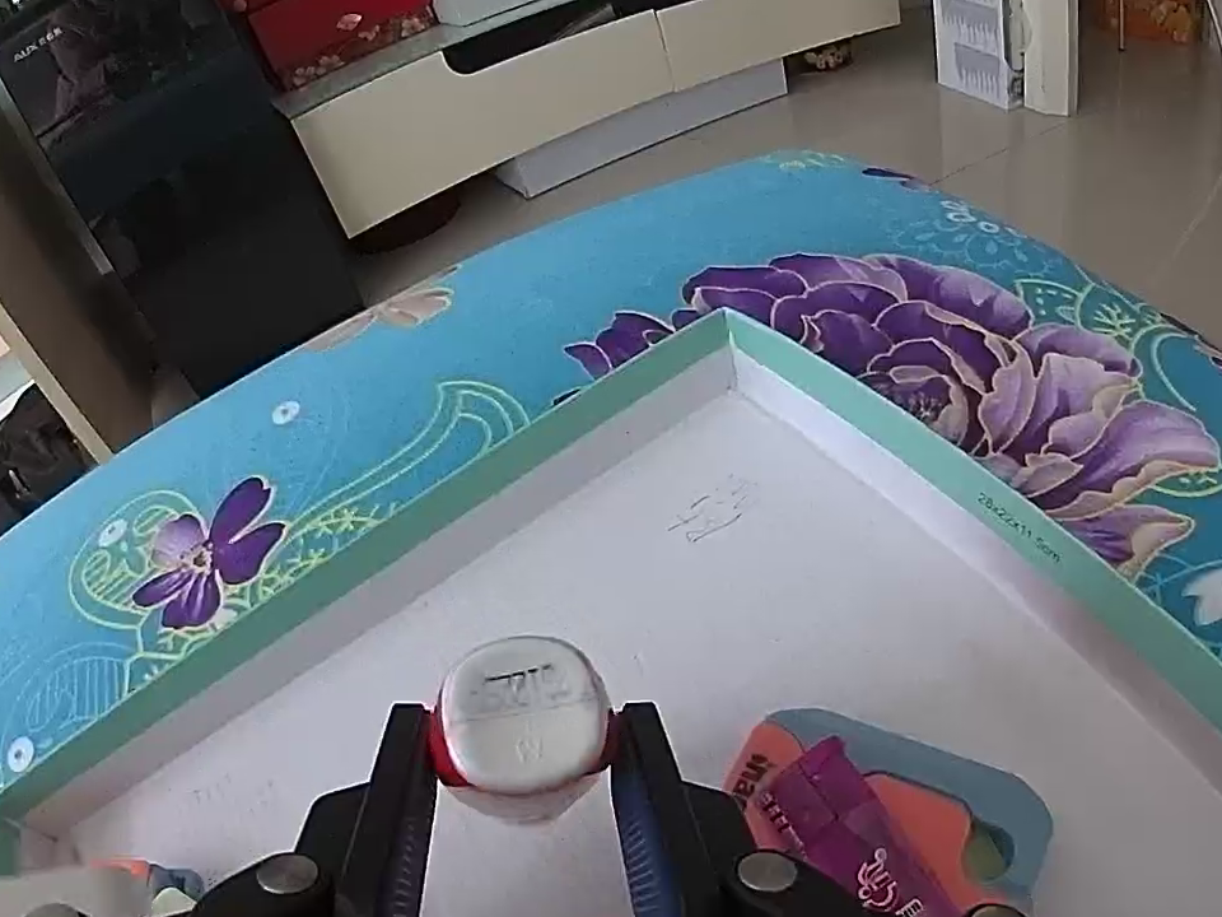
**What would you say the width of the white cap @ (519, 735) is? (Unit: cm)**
Roughly 2.2 centimeters.

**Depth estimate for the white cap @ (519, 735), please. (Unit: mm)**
Roughly 97 millimeters.

